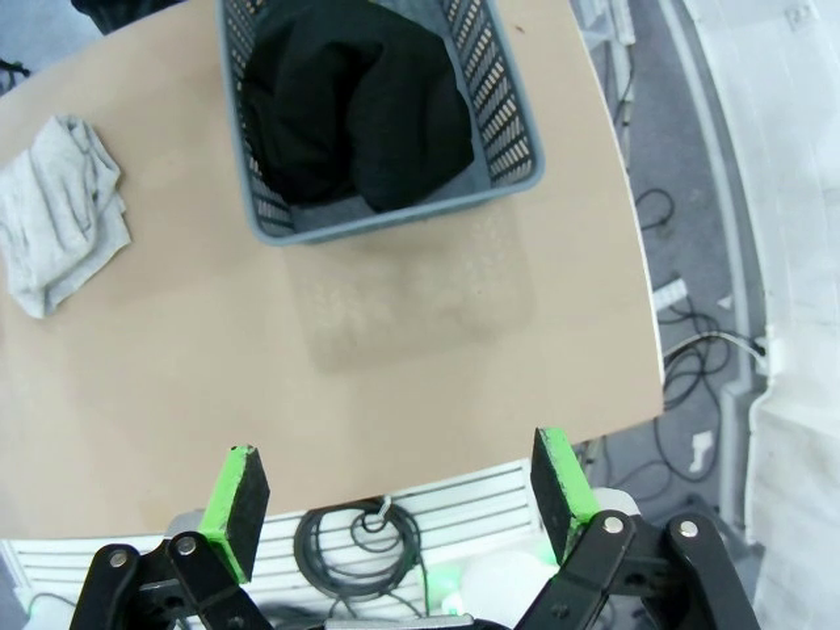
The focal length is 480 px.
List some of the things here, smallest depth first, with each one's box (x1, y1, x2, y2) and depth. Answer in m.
- black cloth: [242, 0, 474, 211]; 0.304 m
- light gray cloth: [0, 116, 131, 318]; 0.377 m
- gray plastic basket: [217, 0, 545, 245]; 0.390 m

